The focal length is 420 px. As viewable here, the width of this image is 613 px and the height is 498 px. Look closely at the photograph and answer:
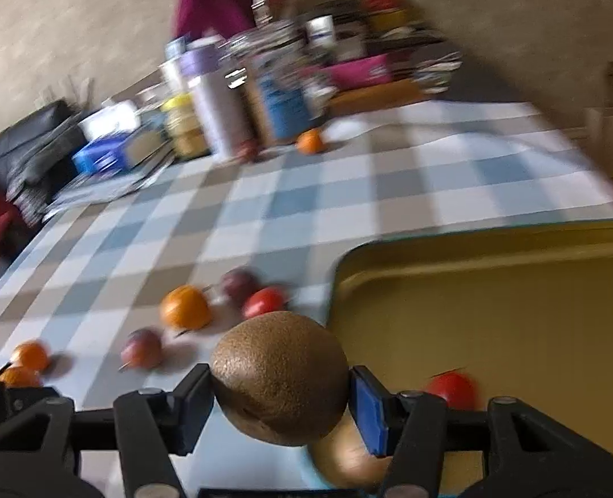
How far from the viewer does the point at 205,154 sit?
0.745m

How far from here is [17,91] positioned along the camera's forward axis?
5.878ft

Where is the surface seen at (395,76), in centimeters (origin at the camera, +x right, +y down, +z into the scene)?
(19.4, -37.3, 85.3)

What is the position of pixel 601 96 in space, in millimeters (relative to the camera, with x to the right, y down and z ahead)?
(1357, -714, 1514)

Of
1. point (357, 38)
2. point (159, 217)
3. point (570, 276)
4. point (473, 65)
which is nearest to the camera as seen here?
point (570, 276)

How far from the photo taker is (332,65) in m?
0.867

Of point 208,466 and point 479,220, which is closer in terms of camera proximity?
point 208,466

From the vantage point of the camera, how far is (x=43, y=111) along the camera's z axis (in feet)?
5.612

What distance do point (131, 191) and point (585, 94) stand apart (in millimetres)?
1877

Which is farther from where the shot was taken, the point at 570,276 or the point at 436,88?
the point at 436,88

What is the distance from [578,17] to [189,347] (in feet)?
6.385

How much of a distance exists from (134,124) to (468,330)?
2.341 feet

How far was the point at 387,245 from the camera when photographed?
341 millimetres

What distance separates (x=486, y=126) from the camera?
0.562m

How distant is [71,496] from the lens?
4.7 centimetres

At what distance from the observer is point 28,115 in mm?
1870

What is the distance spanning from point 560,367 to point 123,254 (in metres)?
0.505

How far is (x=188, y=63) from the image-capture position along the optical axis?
59.8 centimetres

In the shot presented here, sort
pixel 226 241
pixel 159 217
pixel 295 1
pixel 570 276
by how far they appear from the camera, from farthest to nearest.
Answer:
pixel 295 1
pixel 159 217
pixel 226 241
pixel 570 276

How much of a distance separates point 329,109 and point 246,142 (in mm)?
177

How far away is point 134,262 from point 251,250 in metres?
0.162

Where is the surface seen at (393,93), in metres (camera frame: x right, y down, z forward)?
(0.155, -0.275, 0.708)

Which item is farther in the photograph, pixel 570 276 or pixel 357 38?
pixel 357 38
